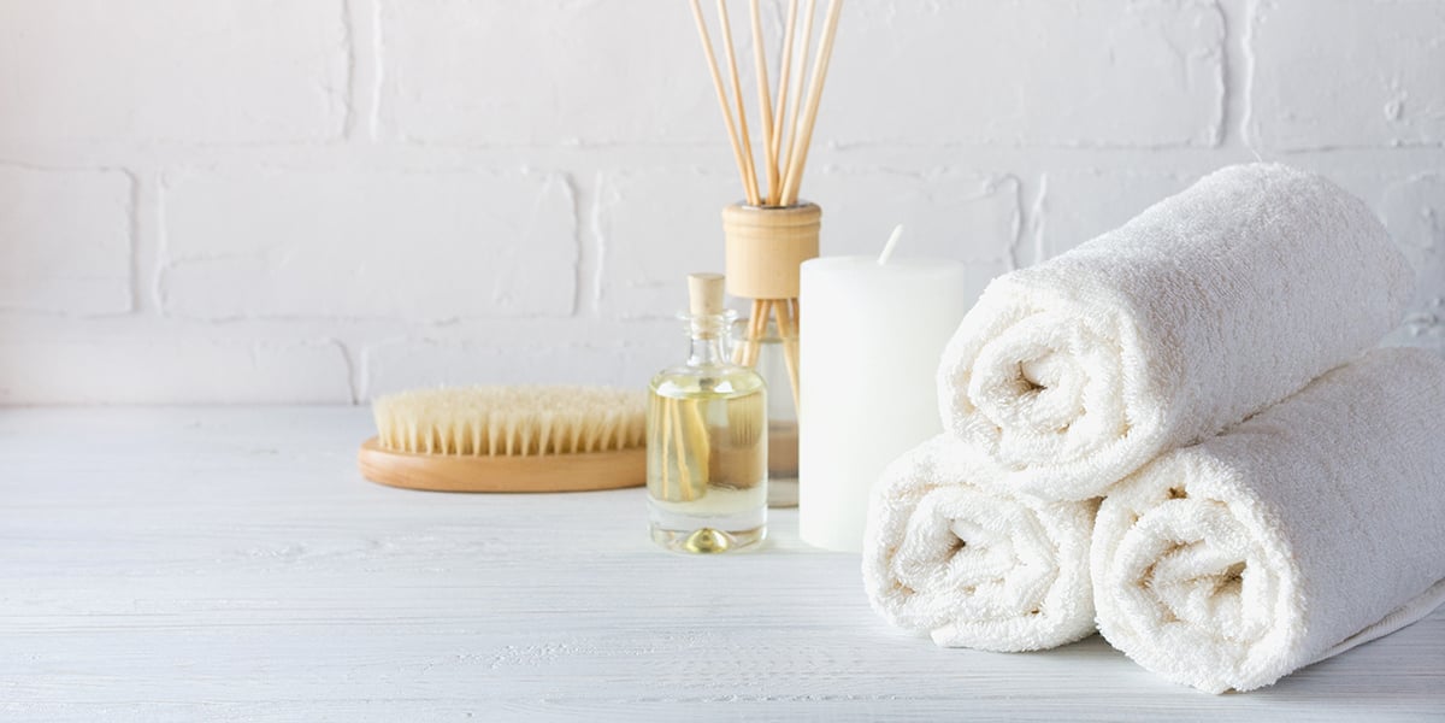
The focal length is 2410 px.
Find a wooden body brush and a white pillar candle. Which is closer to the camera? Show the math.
Wooden body brush: at (507, 439), depth ≈ 118.7 cm
White pillar candle: at (867, 381), depth ≈ 105.0 cm
Compare the depths: 105.0 < 118.7
Answer: white pillar candle
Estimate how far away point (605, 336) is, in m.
1.361
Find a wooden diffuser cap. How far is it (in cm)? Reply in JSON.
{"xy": [768, 247], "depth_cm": 110.9}
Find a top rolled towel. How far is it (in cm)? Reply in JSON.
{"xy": [1168, 328], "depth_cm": 88.5}
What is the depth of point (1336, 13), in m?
1.296
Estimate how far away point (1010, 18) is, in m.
1.309
